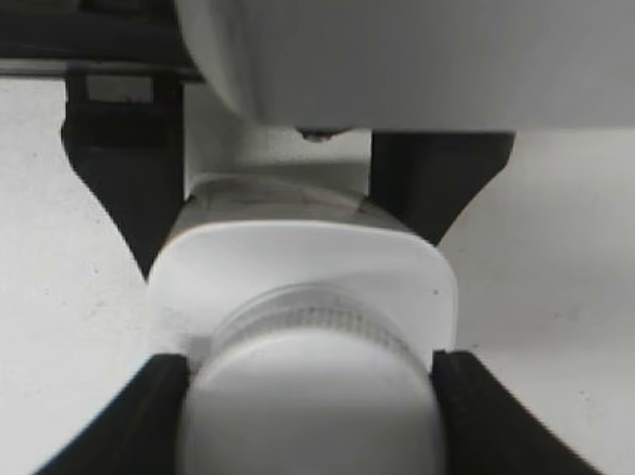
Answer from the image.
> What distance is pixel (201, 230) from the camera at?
roughly 121 millimeters
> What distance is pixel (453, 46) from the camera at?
roughly 70 millimeters
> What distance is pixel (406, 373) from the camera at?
roughly 96 millimeters
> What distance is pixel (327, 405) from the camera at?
roughly 95 millimeters
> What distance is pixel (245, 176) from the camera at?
roughly 210 millimeters
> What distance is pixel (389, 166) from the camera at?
roughly 174 millimeters
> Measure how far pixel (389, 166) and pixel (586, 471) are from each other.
roughly 102 millimeters
